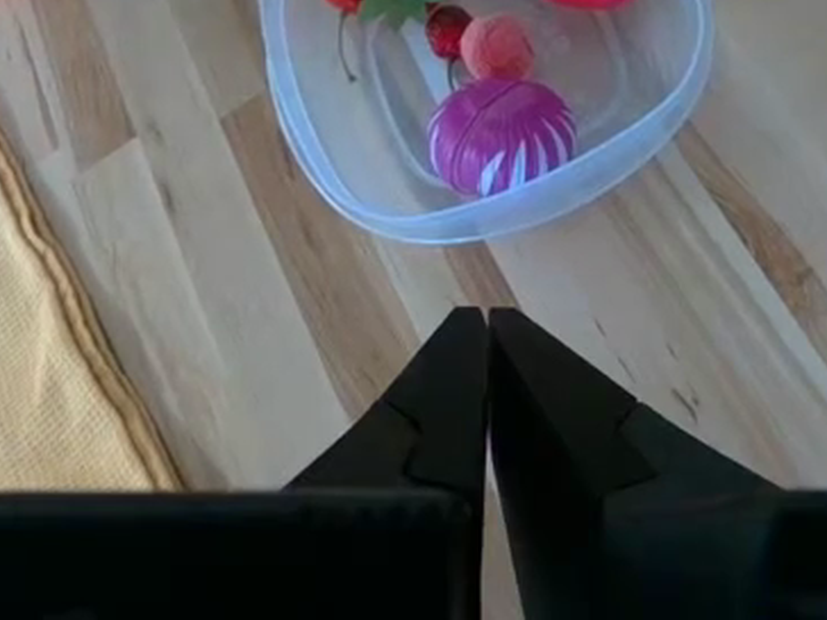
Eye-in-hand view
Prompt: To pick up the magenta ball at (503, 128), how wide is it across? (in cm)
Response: 5.4 centimetres

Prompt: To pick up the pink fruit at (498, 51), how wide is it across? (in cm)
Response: 2.7 centimetres

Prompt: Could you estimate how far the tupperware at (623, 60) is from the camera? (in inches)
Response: 11.3 inches

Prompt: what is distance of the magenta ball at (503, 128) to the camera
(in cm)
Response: 26.9 centimetres

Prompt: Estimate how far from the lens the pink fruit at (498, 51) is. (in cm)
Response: 28.6 centimetres

